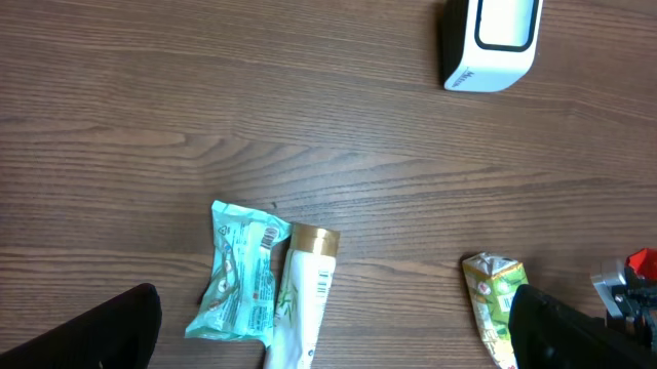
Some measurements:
Camera distance of the teal packet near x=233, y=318? [centimetres] A rough figure will do.
30cm

To get the tool pointing straight at the teal packet, which way do I go and by how much? [centimetres] A rough figure will do.
Left: 9cm, then down: 17cm

